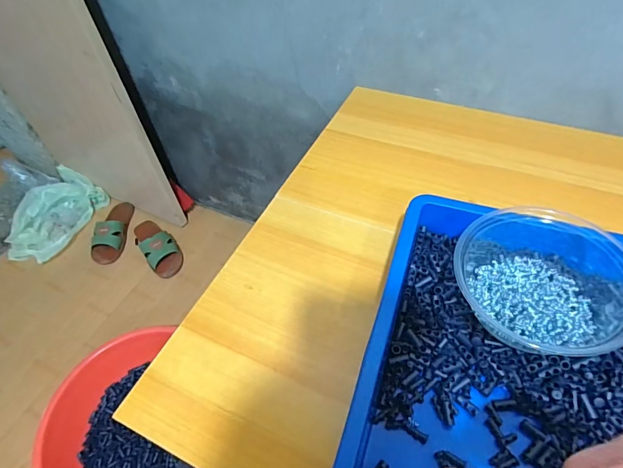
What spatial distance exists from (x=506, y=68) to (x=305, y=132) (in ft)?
1.230

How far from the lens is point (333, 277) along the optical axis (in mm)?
416

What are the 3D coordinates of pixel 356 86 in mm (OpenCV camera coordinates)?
(77, -254, 660)

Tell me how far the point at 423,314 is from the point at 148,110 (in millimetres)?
884

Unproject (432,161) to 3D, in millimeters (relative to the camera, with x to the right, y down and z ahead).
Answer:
(163, -97, 515)

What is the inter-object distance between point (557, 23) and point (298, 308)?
47.7cm

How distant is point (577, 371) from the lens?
318 millimetres

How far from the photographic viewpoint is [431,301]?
0.359 m

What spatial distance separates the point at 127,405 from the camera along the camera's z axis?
34.0cm

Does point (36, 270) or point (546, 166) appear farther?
point (36, 270)

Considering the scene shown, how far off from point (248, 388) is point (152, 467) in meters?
0.530

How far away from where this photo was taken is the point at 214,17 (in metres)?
0.693

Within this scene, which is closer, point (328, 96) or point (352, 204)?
point (352, 204)

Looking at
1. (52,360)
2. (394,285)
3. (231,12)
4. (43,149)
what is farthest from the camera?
(43,149)

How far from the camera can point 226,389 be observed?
1.127 ft

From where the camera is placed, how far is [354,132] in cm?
57.4

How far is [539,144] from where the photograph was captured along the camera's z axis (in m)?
0.537

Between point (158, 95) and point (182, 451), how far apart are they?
81.9 cm

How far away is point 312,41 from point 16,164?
1122 millimetres

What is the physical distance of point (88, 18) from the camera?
0.696 meters

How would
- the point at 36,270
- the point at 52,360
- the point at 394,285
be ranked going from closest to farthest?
the point at 394,285 → the point at 52,360 → the point at 36,270

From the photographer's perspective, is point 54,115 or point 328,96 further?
point 54,115

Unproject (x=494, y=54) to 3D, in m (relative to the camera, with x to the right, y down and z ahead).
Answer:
(0.257, -0.251, 0.537)
